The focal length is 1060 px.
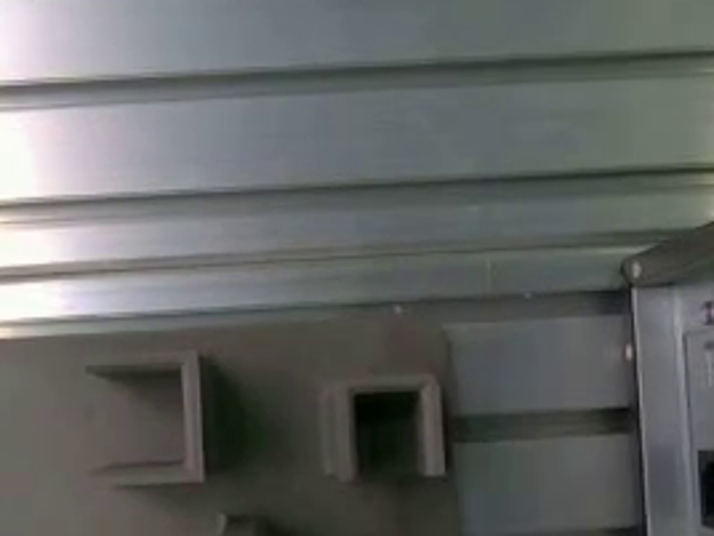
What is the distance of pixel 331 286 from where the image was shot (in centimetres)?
35.6

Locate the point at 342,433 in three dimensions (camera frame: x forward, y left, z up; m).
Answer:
(0.304, 0.004, -0.048)

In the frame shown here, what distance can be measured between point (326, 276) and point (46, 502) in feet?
0.389

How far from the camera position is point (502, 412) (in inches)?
13.94

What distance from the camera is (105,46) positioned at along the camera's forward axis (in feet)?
1.184

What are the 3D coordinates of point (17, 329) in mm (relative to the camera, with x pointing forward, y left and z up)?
(346, 114, -20)

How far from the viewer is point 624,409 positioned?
358 millimetres

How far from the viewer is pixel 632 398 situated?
1.170 ft

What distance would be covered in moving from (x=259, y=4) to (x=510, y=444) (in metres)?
0.170

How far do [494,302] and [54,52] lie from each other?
6.71 inches

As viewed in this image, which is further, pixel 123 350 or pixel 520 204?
pixel 520 204

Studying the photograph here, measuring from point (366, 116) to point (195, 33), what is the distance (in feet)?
0.210

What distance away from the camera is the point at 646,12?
37.7cm

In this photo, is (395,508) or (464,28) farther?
(464,28)

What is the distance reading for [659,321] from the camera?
1.153 feet

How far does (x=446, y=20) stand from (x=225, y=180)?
0.304ft

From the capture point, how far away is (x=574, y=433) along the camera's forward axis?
1.167 ft

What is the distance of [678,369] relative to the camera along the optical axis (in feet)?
1.141

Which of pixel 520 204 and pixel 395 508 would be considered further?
pixel 520 204

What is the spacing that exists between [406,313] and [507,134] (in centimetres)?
6.9

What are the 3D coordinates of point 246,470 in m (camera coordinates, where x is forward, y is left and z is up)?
(0.339, 0.036, -0.066)
